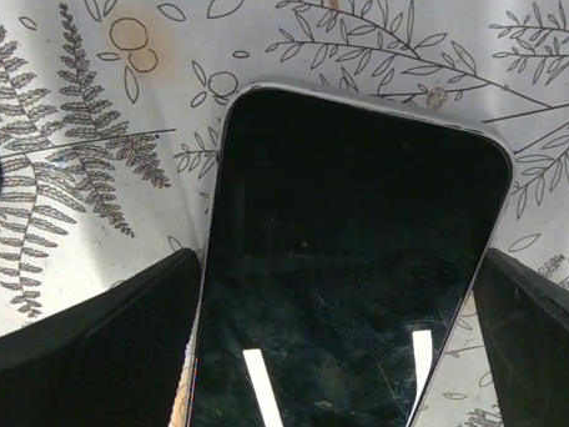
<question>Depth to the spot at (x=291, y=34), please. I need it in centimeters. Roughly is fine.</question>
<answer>12 centimeters</answer>
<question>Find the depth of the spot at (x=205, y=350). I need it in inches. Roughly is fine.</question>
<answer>6 inches</answer>
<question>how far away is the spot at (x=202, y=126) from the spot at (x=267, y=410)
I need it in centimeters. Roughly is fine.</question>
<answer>9 centimeters</answer>
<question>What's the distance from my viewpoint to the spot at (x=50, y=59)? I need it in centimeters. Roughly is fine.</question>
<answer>13 centimeters</answer>
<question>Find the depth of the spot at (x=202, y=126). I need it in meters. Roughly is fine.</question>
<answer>0.14 meters</answer>
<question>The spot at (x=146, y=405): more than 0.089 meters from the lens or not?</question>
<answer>yep</answer>
